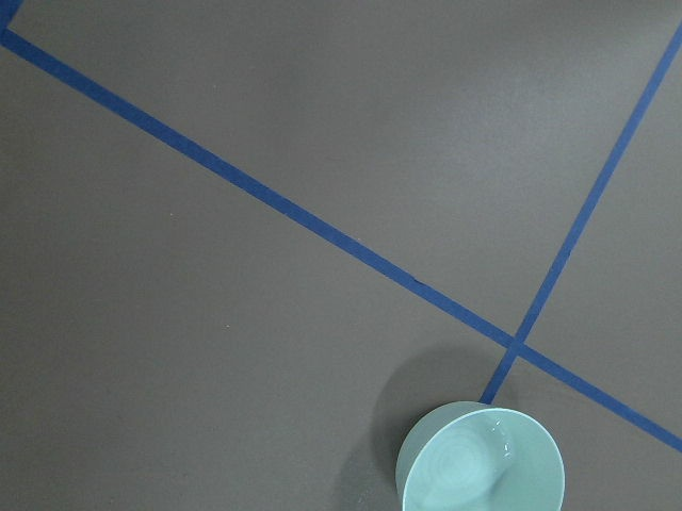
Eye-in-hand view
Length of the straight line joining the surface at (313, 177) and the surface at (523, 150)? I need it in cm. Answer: That's roughly 15.8 centimeters.
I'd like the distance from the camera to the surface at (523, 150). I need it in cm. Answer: Roughly 36.3 centimeters from the viewpoint.
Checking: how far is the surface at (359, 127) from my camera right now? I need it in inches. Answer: Its depth is about 13.2 inches.
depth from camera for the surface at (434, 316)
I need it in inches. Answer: Maybe 14.0 inches.
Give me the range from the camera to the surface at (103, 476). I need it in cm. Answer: It's roughly 31.5 centimeters from the lens.
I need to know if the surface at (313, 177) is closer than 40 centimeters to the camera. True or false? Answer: True.
